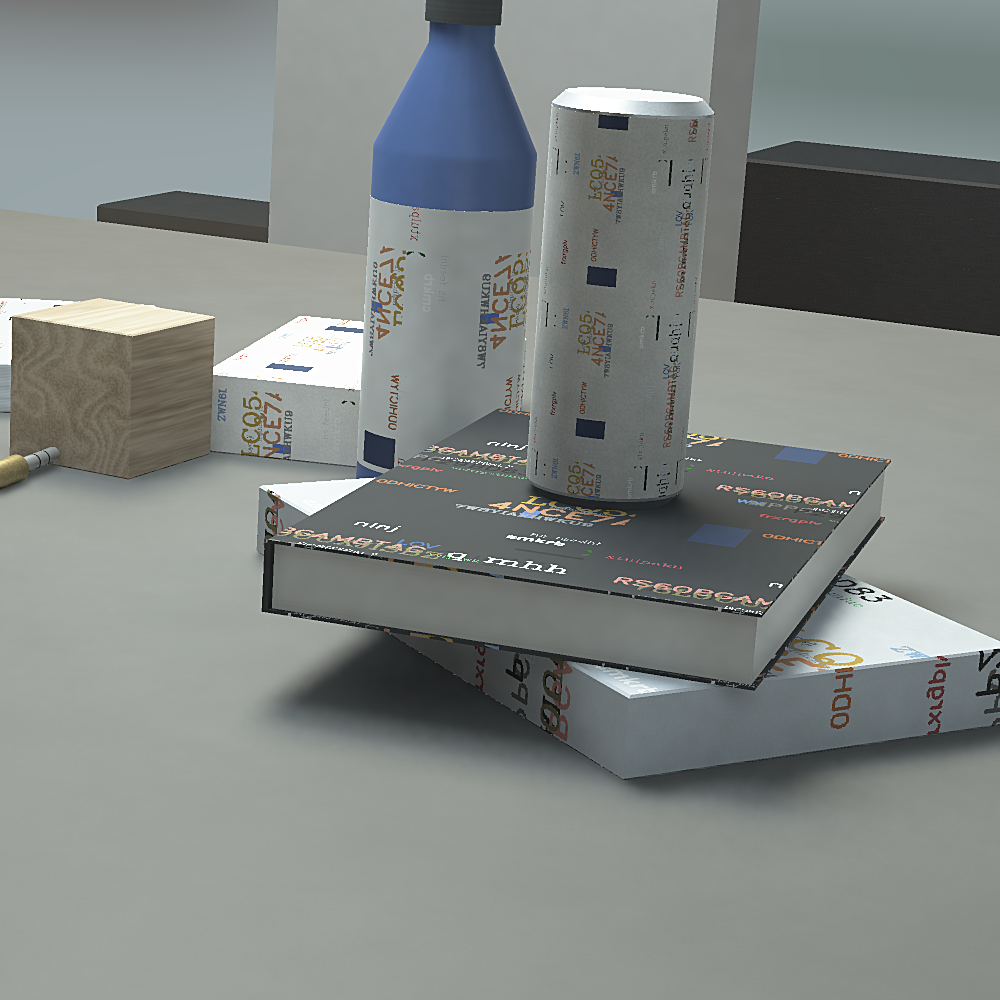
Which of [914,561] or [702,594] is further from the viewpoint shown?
[914,561]

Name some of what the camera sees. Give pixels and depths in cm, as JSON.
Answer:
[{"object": "can", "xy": [618, 296], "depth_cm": 79.5}, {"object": "bottle", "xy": [446, 245], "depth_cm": 96.1}]

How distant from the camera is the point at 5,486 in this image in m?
0.984

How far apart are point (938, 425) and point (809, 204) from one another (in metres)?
1.892

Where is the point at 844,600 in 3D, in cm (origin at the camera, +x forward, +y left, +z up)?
(81.4, -11.3, -3.3)

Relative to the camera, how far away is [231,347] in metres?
1.306

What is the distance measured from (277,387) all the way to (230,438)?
32 mm

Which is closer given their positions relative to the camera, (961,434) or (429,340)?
(429,340)

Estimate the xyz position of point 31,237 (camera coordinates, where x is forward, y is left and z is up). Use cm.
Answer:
(163.1, 30.8, 17.3)

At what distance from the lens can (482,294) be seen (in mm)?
969

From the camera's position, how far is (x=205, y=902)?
0.609 metres

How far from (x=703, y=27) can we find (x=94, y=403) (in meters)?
1.245

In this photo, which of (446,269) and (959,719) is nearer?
(959,719)

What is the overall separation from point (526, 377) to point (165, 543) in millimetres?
389

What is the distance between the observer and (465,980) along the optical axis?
1.887 ft

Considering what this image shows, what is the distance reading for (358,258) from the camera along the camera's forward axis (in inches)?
64.35

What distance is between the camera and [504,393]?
988 mm

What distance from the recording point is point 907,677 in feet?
2.477
